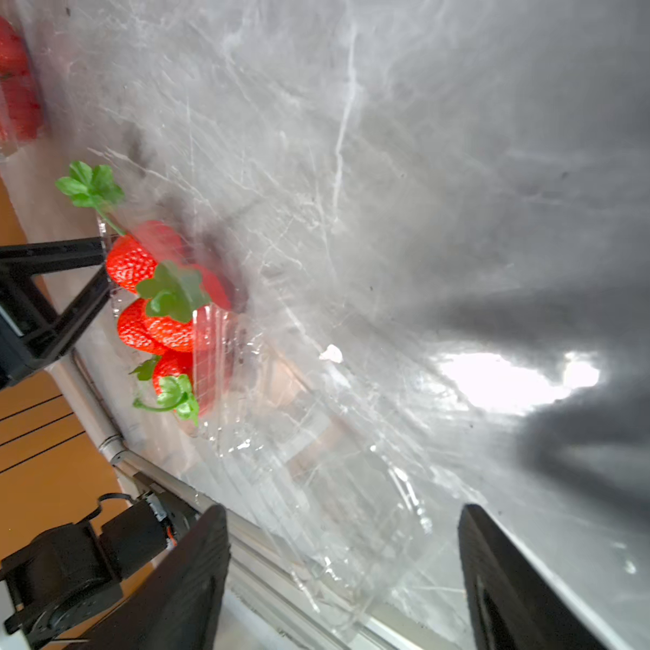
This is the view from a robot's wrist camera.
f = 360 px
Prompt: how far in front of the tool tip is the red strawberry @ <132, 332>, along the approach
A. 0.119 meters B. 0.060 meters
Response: A

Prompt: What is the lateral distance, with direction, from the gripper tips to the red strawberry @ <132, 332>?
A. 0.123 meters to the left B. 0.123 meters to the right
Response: A

